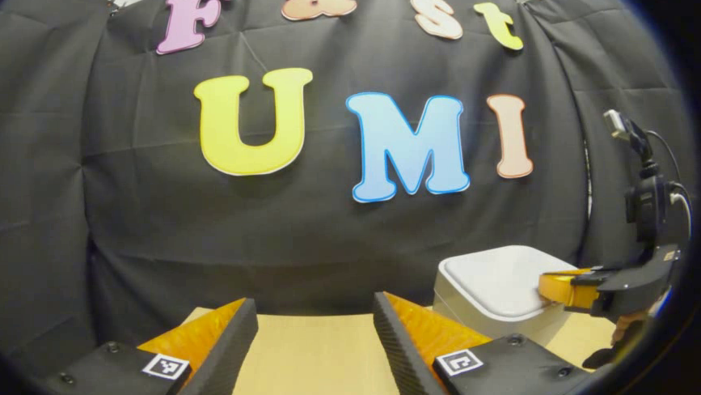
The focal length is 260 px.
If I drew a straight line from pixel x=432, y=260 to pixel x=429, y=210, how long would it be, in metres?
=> ~0.191 metres
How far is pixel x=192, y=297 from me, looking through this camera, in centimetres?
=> Estimated at 78.9 centimetres.
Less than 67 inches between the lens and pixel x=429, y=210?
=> yes
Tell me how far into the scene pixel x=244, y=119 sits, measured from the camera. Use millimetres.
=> Estimated at 751 millimetres.
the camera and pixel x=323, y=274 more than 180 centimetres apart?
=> no
